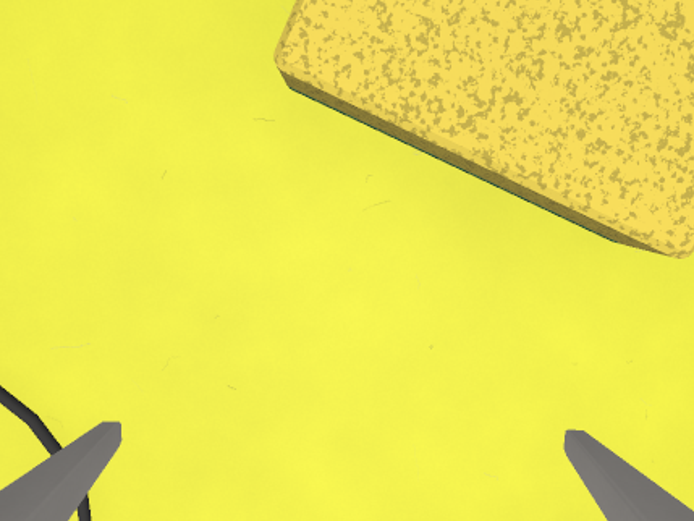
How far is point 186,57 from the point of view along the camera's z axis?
0.183 metres

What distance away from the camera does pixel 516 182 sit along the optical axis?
153 mm

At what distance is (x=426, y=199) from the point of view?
7.50 inches

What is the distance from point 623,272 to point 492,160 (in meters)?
0.073

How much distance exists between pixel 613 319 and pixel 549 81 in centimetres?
8.6

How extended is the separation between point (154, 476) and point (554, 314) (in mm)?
138

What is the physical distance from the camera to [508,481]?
8.04 inches

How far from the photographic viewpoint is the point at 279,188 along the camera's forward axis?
7.44 inches

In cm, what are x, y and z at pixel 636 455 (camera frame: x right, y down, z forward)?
(9.5, 6.4, 20.4)

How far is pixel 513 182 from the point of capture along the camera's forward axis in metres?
0.155

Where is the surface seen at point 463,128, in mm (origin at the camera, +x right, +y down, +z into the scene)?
(28, -31, 149)

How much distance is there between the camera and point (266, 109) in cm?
18.6

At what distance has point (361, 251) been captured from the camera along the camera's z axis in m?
0.192
